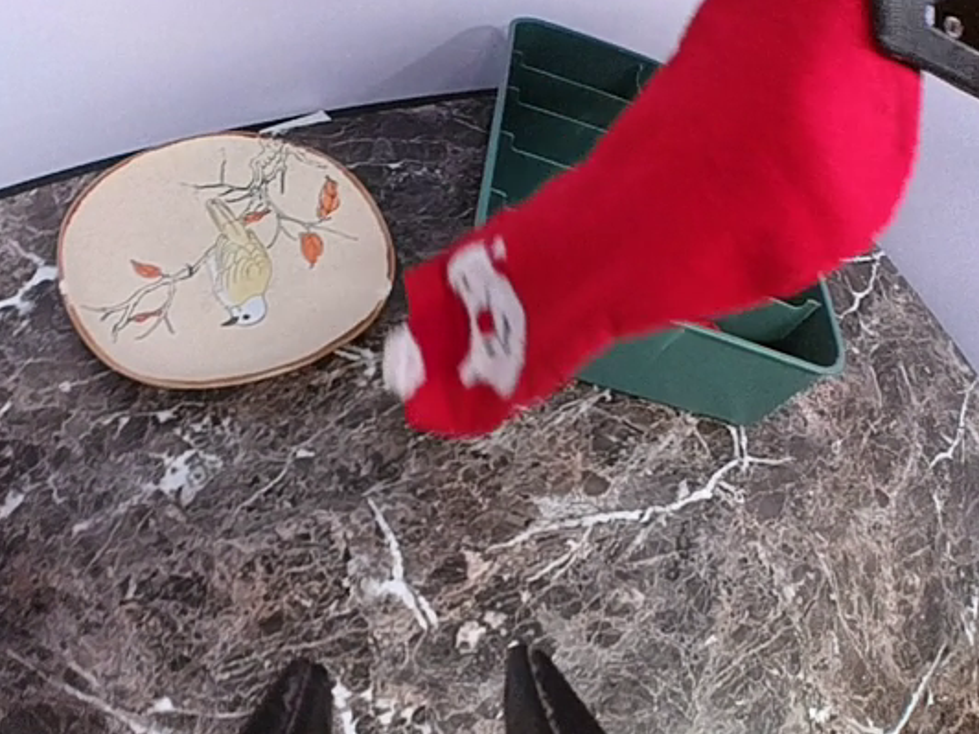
Of the two upright gridlines in a rule-of-thirds overlay, which one, right or left, is closer to the bird drawing @ 238,262?
left
If the gripper moved sideways into the bird drawing @ 238,262, which side of the gripper, left or right, would lead into the contact, as the camera sees it?
left
